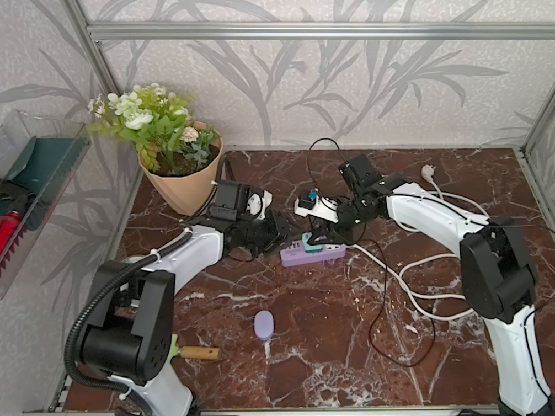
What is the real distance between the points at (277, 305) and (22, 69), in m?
0.705
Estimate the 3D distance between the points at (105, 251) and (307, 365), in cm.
61.5
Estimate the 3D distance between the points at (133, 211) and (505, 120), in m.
1.088
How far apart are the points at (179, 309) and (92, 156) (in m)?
0.452
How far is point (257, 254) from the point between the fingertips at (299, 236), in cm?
10.8
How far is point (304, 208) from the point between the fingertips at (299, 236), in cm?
10.9
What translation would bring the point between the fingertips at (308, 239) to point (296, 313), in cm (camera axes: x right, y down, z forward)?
-2.7, 16.4, -1.1
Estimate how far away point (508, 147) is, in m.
1.253
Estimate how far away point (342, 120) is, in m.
1.198
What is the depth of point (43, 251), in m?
0.851
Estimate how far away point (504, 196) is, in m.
1.121
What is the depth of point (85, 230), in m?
0.999
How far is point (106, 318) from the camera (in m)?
0.475
